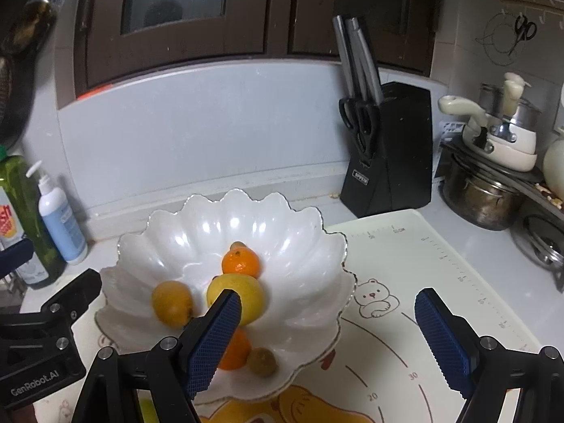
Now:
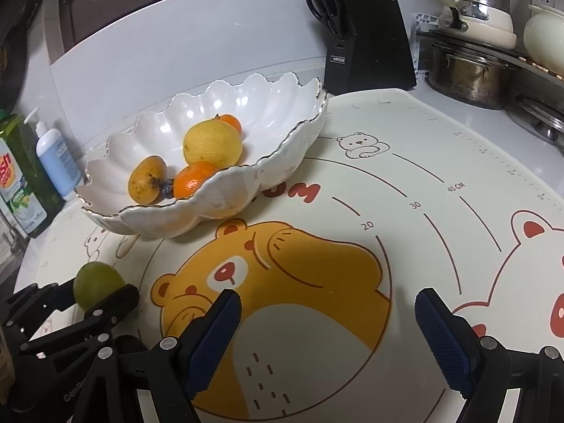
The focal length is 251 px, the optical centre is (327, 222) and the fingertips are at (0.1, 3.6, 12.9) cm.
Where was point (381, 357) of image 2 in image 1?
out of view
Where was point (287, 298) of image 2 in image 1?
out of view
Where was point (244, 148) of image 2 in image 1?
[263, 288]
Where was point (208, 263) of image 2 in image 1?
[241, 415]
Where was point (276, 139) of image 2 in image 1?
[296, 290]
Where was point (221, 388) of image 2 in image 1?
out of view
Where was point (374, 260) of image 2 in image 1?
out of view
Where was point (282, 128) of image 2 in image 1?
[301, 273]
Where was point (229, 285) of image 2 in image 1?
out of view
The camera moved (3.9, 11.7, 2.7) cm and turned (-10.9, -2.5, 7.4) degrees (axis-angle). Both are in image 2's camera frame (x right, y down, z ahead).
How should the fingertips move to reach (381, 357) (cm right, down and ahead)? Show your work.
Same point in image 1: out of view, so can't triangulate
Depth ≈ 12.3 cm
Right of the camera ≈ 3.0 cm
Down from the camera ≈ 7.5 cm
From the fingertips = (right, down, depth) − fingertips = (3.0, 7.5, 12.3) − (0.1, 3.6, 12.9) = (2.9, 3.9, -0.6) cm
Between the fingers? no
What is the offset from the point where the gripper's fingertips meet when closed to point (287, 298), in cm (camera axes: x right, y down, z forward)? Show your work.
Same point in image 1: out of view, so can't triangulate
Depth ≈ 15.3 cm
Right of the camera ≈ -2.6 cm
Down from the camera ≈ 4.8 cm
From the fingertips = (right, down, depth) − fingertips = (-2.6, 4.8, 15.3) − (0.1, 3.6, 12.9) = (-2.7, 1.2, 2.4) cm
Between the fingers? no
